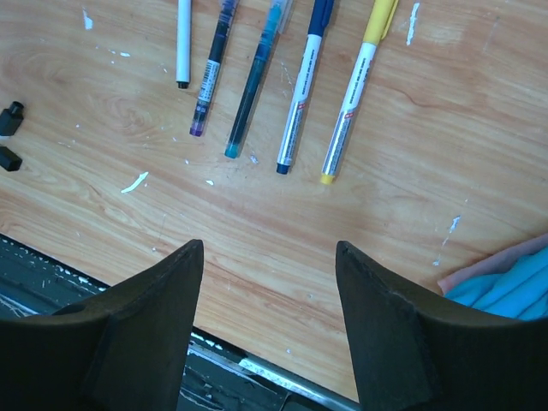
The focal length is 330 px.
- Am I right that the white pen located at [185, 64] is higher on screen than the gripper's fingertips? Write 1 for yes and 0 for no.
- 1
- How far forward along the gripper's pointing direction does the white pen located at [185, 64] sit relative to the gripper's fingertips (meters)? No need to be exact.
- 0.16 m
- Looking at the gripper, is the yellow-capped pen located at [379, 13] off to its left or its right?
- right
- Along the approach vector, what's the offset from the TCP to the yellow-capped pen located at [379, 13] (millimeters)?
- 153 mm
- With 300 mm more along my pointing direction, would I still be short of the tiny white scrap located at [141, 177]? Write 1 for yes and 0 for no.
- 0
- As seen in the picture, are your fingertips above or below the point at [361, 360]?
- above
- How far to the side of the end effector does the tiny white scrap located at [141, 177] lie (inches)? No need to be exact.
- 4 in to the left
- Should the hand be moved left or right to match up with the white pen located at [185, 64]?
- left
